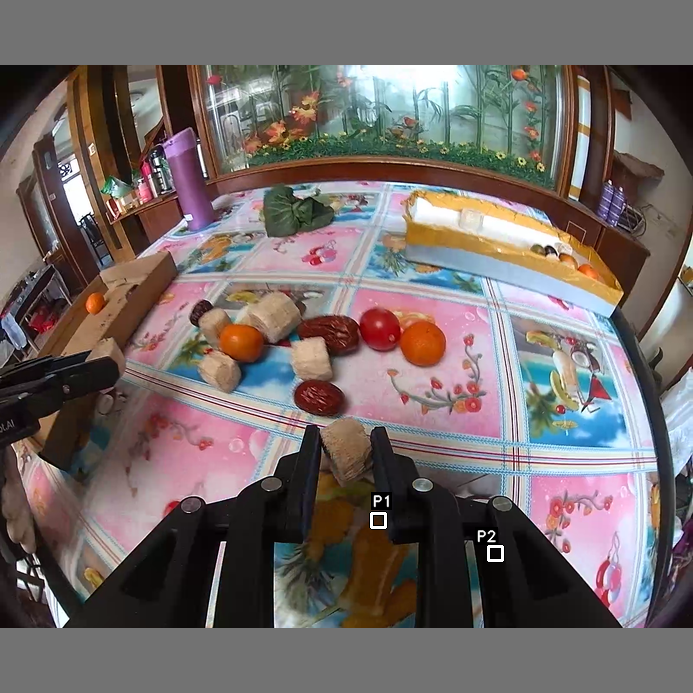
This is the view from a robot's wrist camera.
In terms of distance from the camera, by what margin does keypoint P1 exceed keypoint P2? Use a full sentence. Measured from the camera, keypoint P1 sits behind keypoint P2 by 0.075 m.
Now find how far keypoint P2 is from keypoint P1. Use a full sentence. From keypoint P1 to keypoint P2 it is 0.085 m.
